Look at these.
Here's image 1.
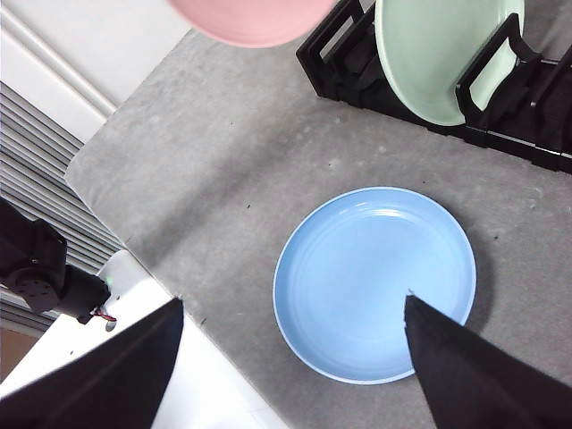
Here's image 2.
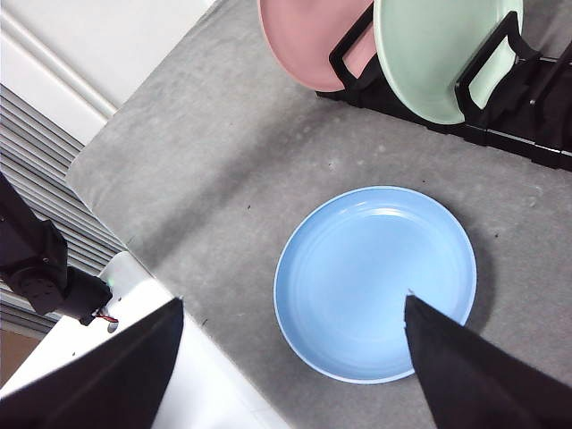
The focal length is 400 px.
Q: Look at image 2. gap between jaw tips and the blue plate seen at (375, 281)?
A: 291 millimeters
